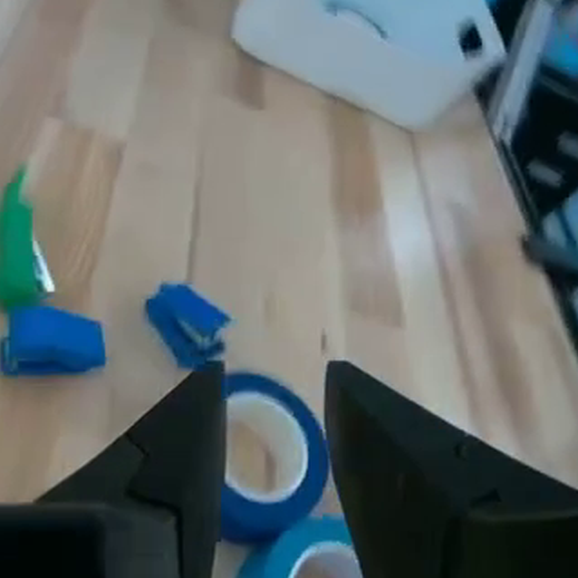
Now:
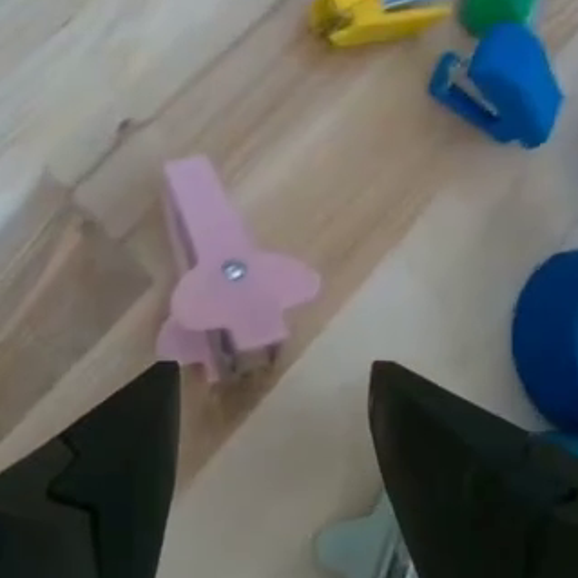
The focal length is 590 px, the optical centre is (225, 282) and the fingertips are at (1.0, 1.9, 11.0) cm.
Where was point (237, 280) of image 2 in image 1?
out of view
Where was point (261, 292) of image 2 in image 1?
out of view
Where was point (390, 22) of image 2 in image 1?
out of view
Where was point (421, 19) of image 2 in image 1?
out of view
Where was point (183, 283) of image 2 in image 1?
out of view
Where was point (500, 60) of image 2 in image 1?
[30, 338]
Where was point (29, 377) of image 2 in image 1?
out of view
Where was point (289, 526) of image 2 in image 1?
out of view
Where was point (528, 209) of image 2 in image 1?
[132, 402]
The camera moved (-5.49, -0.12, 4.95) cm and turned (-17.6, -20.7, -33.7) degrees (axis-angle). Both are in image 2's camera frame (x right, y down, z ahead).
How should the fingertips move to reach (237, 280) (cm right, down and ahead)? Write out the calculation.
Same point in image 1: out of view, so can't triangulate
Estimated depth ≈ 12.9 cm
Right of the camera = (x - centre x) * depth / focal length = (237 - 225) * 12.9 / 590 = 0.3 cm
Down from the camera = (y - centre y) * depth / focal length = (280 - 282) * 12.9 / 590 = 0.0 cm
Offset = (right, down, depth) - fingertips = (0.3, 0.0, 12.9) - (1.0, 1.9, 11.0) = (-0.7, -1.9, 1.9) cm
Between the fingers? no
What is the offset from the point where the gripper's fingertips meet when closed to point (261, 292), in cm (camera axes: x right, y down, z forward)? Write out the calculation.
Same point in image 1: out of view, so can't triangulate
Estimated depth ≈ 12.8 cm
Right of the camera = (x - centre x) * depth / focal length = (261 - 225) * 12.8 / 590 = 0.8 cm
Down from the camera = (y - centre y) * depth / focal length = (292 - 282) * 12.8 / 590 = 0.2 cm
Offset = (right, down, depth) - fingertips = (0.8, 0.2, 12.8) - (1.0, 1.9, 11.0) = (-0.2, -1.7, 1.8) cm
Between the fingers? no
